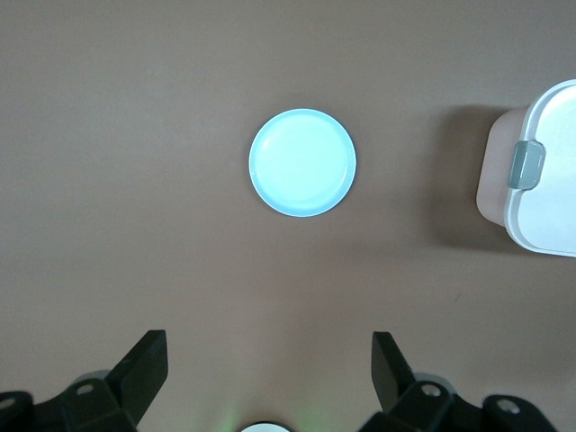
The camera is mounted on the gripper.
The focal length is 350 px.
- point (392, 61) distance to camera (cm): 58.8
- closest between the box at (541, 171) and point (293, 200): box at (541, 171)
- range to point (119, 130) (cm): 60.7
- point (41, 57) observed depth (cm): 58.4
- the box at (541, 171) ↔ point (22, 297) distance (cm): 90.0
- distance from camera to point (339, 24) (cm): 57.7
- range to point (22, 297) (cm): 66.2
